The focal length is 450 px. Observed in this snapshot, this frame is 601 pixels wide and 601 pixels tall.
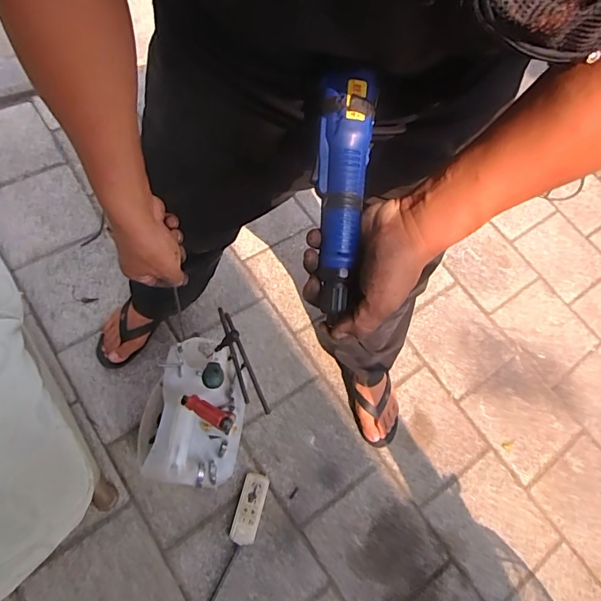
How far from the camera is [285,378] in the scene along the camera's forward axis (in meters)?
1.088

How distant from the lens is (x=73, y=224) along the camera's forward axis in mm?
1162

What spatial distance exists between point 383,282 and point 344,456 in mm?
758

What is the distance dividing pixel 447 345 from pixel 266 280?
51.5 cm

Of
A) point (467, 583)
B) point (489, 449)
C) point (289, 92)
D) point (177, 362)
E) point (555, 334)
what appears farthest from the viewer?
point (555, 334)

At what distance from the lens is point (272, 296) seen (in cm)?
119.4

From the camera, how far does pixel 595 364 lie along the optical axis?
123.6cm

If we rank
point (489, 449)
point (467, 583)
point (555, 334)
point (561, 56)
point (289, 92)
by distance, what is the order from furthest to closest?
point (555, 334), point (489, 449), point (467, 583), point (289, 92), point (561, 56)

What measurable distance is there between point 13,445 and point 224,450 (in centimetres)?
31.0

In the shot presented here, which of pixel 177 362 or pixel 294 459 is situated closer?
pixel 177 362

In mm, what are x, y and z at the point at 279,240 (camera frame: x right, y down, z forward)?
(-60, -172, 1271)

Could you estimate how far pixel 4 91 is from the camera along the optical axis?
1231 millimetres

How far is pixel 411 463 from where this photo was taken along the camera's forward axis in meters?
1.041

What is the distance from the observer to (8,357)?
2.003ft

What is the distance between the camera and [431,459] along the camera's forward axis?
105.1cm

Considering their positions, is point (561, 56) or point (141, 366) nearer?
point (561, 56)

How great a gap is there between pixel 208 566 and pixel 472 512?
0.600m

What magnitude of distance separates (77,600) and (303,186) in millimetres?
870

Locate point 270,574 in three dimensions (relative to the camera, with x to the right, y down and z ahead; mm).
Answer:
(-61, 563, 915)

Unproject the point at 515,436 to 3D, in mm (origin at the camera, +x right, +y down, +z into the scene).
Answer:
(536, 339, 1109)

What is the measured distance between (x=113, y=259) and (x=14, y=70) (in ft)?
2.078

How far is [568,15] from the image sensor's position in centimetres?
25.3

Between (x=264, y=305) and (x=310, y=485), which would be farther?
(x=264, y=305)
